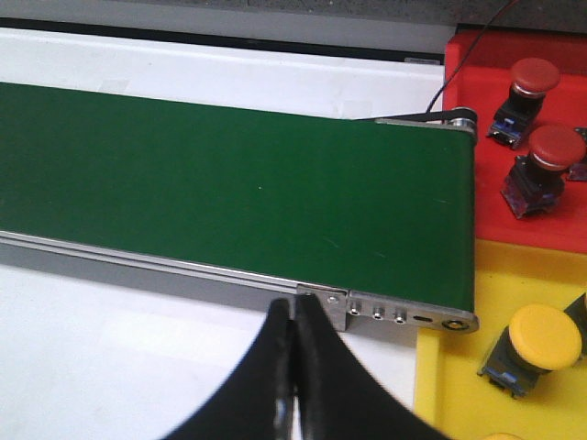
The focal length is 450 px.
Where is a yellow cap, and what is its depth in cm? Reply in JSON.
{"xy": [545, 336], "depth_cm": 25.6}
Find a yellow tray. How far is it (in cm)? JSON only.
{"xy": [457, 401], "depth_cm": 31.0}
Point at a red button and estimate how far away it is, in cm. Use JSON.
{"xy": [537, 75], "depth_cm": 37.1}
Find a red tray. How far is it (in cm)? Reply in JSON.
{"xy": [480, 87], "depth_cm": 47.8}
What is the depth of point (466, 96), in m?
0.472
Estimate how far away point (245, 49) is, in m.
0.541
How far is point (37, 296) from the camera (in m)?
0.381
